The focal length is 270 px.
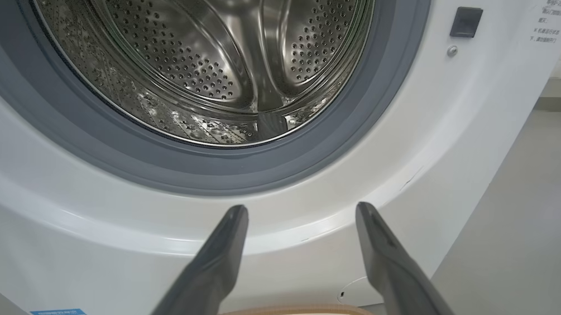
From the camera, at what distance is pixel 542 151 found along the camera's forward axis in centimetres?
86.2

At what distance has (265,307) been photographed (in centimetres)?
37.3

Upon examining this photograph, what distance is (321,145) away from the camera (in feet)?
0.910

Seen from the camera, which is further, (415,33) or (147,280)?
(147,280)

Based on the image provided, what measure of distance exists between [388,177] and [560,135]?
1.221 metres

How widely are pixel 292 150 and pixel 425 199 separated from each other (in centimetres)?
16.2

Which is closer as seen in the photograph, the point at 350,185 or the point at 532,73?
the point at 532,73

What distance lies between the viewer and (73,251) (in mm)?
291

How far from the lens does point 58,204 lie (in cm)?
27.7

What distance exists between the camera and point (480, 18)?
19.7cm

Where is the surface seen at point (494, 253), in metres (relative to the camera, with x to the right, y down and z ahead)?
(0.489, 0.218, 0.545)

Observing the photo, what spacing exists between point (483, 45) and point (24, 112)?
0.369 m

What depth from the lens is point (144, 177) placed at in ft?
0.946

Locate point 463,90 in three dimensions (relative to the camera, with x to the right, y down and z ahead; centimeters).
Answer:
(16.3, -6.1, 22.9)

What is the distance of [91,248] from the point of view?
291 millimetres

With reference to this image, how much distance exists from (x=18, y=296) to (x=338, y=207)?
0.405m

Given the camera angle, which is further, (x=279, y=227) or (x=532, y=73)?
(x=279, y=227)

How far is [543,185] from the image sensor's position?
28.42 inches

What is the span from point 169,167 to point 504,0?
12.77 inches

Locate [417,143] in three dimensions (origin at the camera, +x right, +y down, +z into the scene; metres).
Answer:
(0.139, -0.015, 0.262)

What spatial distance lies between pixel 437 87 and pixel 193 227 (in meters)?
0.301
